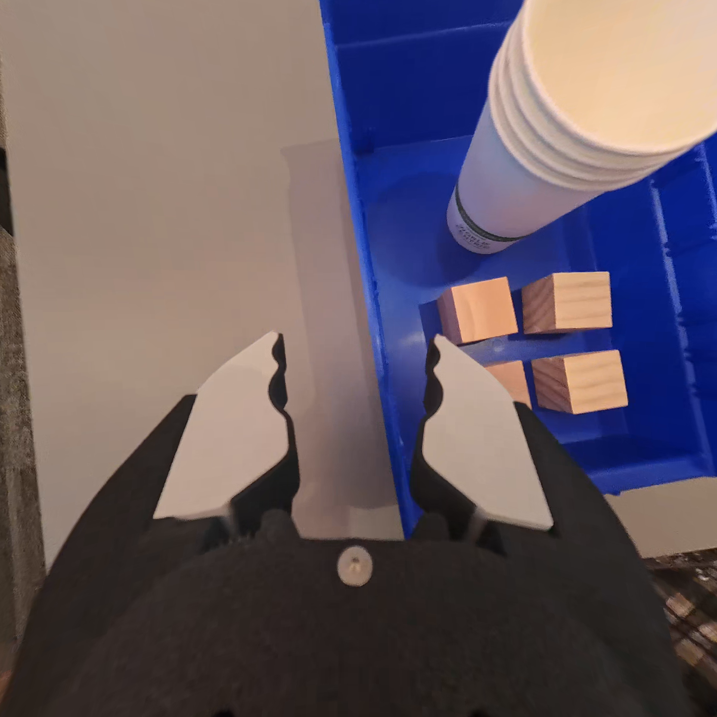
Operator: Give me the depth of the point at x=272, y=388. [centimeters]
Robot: 9.2 cm
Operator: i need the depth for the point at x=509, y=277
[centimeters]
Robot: 24.6 cm
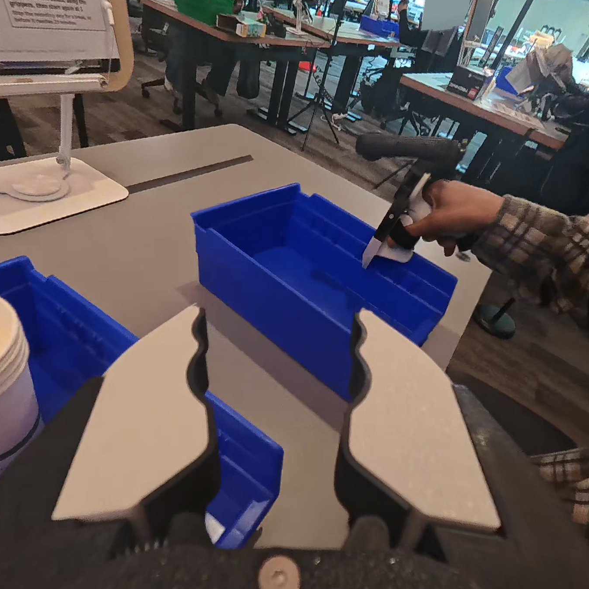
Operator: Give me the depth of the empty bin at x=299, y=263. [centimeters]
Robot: 58.3 cm
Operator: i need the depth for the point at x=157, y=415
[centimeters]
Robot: 7.5 cm
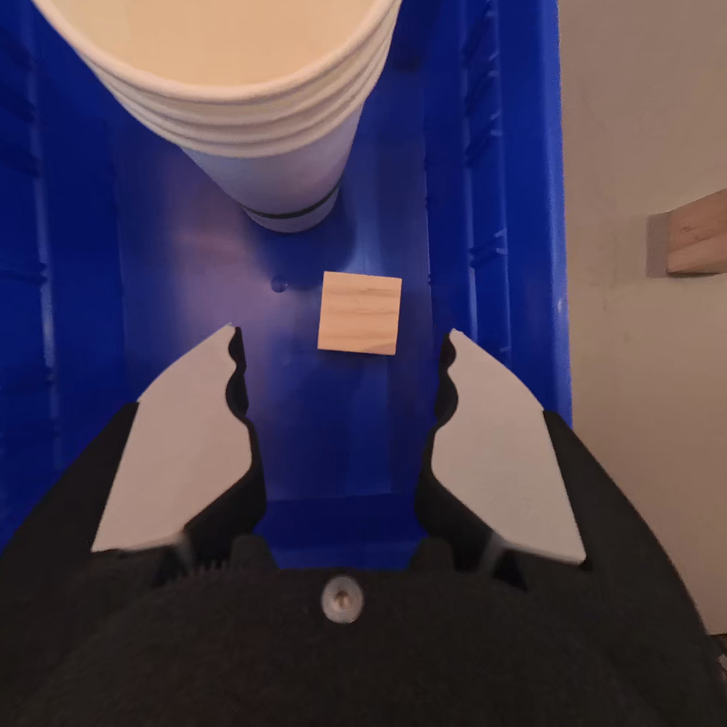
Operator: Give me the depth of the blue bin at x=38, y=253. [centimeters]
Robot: 14.6 cm
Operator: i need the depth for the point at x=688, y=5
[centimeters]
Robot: 22.7 cm
